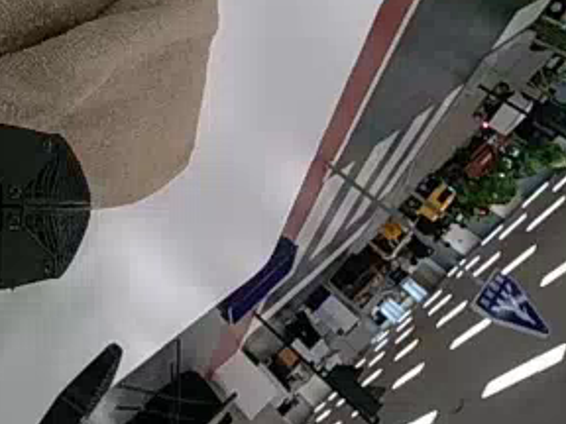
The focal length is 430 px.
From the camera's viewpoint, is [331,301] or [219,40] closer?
[219,40]

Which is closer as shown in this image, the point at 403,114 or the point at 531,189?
the point at 403,114

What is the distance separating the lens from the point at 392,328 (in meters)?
8.773

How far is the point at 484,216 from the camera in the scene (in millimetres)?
10002

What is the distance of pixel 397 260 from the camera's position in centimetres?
910.0

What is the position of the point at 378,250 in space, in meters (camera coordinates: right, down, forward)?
(1.879, 0.768, 8.865)

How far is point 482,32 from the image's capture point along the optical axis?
4954 mm

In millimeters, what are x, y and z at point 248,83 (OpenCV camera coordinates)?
(-35, -128, 421)

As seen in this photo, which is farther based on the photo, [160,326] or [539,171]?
[539,171]

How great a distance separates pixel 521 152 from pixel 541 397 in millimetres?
6587

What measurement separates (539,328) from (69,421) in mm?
3471

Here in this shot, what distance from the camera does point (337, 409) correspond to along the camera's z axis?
6600 mm

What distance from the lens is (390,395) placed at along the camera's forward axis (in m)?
6.786

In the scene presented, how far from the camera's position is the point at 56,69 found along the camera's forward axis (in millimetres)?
203

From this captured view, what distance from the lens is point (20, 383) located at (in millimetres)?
462

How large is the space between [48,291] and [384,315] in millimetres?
9062

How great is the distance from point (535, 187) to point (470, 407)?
6425 millimetres

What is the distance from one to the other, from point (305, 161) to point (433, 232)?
31.304 ft

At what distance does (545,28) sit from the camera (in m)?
7.372

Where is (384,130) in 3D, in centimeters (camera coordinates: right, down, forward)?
(102.3, -84.2, 452.1)

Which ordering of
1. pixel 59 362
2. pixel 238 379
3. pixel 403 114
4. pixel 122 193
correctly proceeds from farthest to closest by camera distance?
1. pixel 238 379
2. pixel 403 114
3. pixel 59 362
4. pixel 122 193

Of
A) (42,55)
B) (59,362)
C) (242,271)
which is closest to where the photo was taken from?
(42,55)

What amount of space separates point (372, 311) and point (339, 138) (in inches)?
238.66
